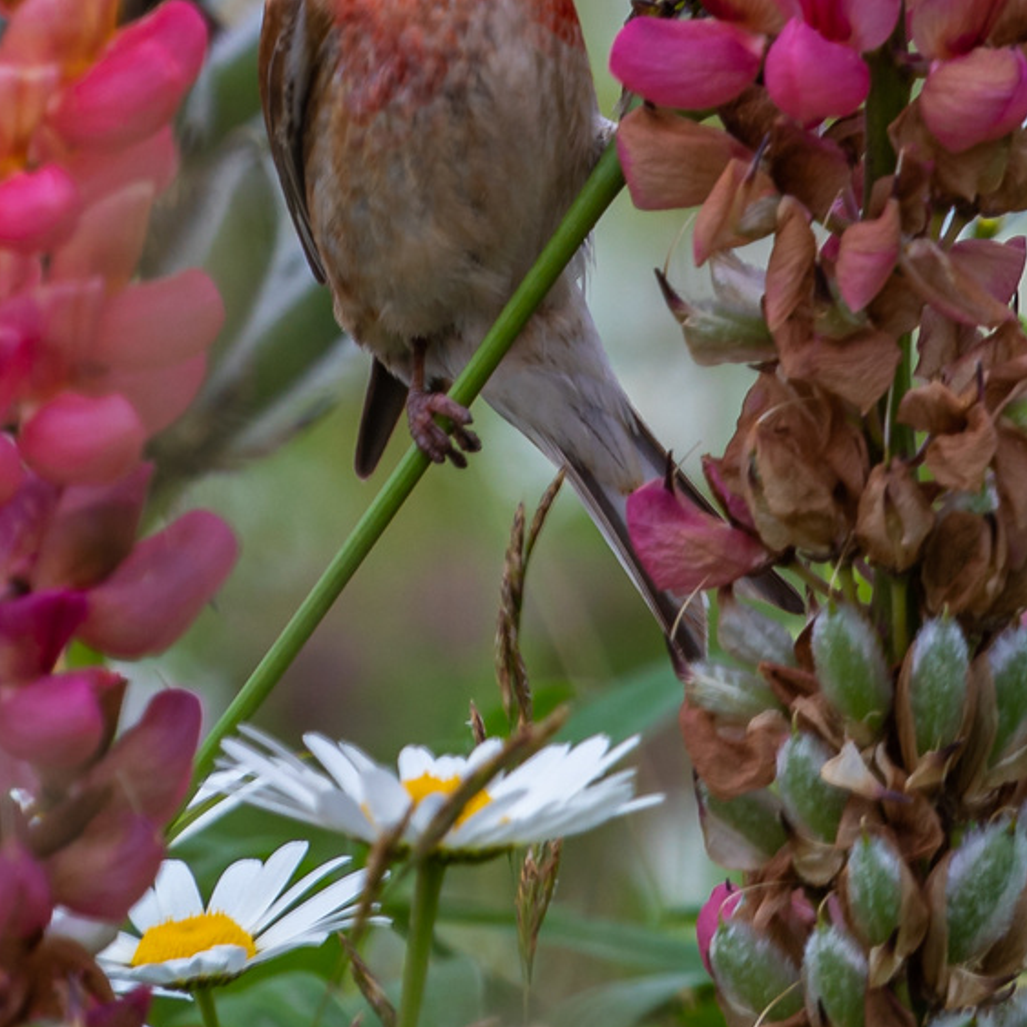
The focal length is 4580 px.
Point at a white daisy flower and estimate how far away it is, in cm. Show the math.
Position in the image: (427, 792)
Endpoints: (201, 785), (657, 798)
Span in pixels = sqrt((657 - 201)^2 + (798 - 785)^2) = 456 px
Actual span: about 4.9 cm
Distance = focal length * actual span / span in pixels = 4580 * 4.9 / 456 = 49.2 cm
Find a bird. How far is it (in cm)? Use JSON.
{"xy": [447, 103], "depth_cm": 66.1}
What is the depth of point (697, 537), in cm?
46.9
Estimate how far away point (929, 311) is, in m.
0.47
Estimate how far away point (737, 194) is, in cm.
46.8
